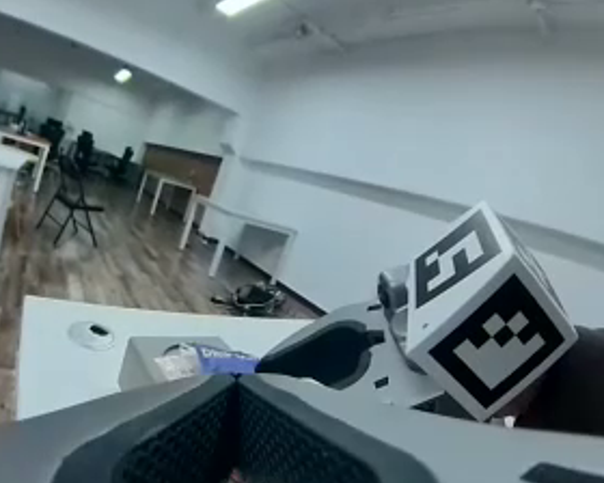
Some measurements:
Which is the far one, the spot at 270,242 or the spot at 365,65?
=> Probably the spot at 270,242.
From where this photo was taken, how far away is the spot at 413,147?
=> Approximately 3.00m.
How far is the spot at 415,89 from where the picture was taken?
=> Maybe 3.04m.
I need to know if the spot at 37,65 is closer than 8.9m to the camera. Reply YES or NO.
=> YES.
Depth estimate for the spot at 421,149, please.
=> It's about 2.94m away.
